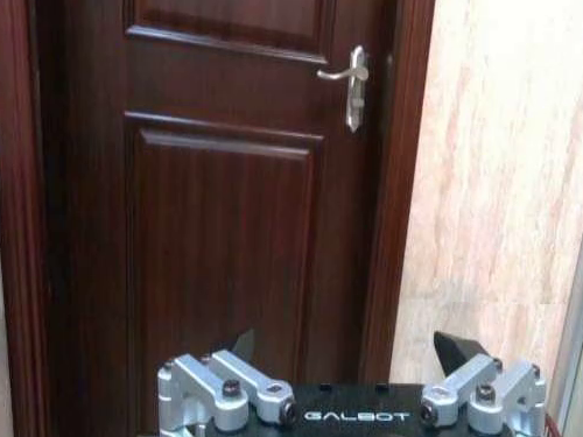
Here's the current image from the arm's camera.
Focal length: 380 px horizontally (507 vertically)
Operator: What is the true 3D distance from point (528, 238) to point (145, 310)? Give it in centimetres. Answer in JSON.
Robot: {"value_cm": 98.3}
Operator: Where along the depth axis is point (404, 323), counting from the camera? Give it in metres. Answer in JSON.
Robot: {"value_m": 0.934}
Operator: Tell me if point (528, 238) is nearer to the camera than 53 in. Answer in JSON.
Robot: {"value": true}
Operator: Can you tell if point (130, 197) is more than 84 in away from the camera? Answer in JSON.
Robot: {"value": false}
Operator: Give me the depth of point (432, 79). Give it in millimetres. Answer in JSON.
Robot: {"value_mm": 831}
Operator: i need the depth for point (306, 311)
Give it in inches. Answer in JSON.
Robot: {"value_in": 40.2}
